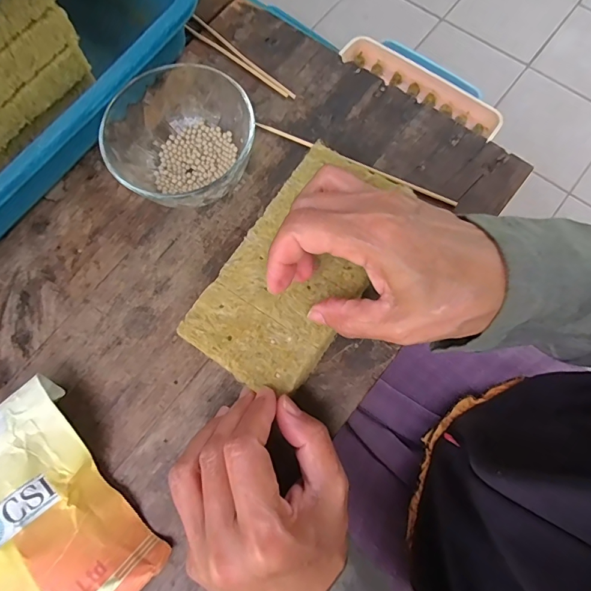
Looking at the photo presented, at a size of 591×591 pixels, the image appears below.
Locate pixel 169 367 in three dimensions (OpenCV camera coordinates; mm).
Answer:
(-77, 44, 250)

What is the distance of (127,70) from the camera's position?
250mm

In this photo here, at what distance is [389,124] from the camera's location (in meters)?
0.285

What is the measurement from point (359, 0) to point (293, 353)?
4.479 ft

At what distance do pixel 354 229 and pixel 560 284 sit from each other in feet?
0.315

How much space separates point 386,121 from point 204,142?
12.7 centimetres

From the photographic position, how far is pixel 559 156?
3.954 feet

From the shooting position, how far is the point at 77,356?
25.4 centimetres

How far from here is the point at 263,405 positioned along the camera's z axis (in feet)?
0.673

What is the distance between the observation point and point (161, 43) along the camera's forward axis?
0.847 ft

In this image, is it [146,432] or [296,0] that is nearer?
[146,432]

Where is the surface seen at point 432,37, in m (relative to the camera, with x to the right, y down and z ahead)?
(0.412, -0.777, 1.229)

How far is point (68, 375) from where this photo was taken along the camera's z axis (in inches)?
9.85

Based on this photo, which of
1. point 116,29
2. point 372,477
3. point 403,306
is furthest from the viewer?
point 372,477

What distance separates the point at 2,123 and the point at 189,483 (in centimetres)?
22.3

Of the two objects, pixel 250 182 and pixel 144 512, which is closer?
pixel 144 512

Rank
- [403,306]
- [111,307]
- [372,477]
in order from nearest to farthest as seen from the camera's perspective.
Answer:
[403,306], [111,307], [372,477]

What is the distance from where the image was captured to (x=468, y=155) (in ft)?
0.902

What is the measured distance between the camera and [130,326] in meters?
0.258

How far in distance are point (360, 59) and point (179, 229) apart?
89.1 cm

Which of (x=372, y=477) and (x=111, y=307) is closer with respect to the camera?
(x=111, y=307)

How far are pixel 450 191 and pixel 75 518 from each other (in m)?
0.288

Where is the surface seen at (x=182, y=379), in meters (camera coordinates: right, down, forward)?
(-0.069, 0.051, 0.247)
